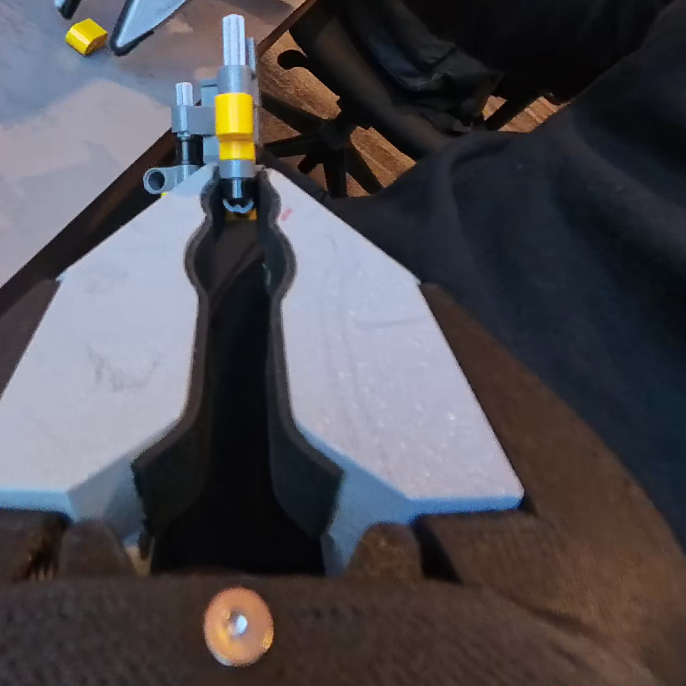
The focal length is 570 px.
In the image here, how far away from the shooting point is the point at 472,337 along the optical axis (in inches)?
3.56

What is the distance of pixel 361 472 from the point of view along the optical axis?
72 mm

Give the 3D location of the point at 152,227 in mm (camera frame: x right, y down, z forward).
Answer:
(-36, -22, 101)

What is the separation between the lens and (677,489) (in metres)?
0.14

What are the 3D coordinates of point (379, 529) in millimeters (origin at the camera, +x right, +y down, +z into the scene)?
(3, 19, 67)

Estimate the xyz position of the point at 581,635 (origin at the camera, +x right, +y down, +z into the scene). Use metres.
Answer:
(0.020, 0.025, 0.064)

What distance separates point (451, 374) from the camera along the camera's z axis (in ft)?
0.28

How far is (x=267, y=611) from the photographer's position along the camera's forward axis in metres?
0.06

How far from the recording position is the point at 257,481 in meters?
0.13

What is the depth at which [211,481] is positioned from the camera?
0.13m

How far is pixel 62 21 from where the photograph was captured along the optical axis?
6.68 inches

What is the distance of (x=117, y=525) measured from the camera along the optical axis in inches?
2.79
